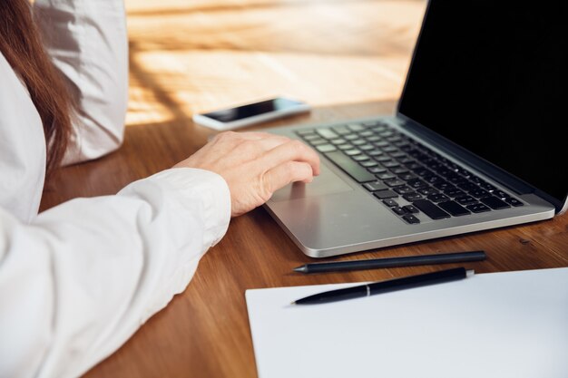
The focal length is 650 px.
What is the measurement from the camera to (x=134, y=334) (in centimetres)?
56

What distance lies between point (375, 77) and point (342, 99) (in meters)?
0.17

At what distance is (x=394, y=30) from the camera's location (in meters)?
1.75

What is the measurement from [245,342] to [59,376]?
15 centimetres

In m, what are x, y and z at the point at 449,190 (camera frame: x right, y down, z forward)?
(0.20, 0.00, 0.79)

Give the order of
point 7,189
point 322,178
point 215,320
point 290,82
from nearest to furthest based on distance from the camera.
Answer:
1. point 215,320
2. point 7,189
3. point 322,178
4. point 290,82

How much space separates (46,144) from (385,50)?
94cm

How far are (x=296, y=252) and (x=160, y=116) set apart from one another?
0.54 metres

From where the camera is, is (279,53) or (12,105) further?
(279,53)

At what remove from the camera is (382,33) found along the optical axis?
5.57ft

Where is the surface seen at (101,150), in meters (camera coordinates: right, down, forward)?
(-0.27, -0.06, 0.96)

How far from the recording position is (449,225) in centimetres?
71

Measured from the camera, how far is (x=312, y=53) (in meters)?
1.52

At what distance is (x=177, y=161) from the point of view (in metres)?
0.95

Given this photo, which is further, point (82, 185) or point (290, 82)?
point (290, 82)

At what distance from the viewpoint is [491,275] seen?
2.15 feet

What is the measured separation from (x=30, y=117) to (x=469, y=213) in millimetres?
511

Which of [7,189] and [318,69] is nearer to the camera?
[7,189]

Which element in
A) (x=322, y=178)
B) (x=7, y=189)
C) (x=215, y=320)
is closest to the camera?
(x=215, y=320)

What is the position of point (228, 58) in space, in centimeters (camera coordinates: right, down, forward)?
(-13, -29, 146)

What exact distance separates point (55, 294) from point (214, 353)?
0.14 metres

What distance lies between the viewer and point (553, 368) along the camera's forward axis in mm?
521

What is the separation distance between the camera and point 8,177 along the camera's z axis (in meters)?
0.69
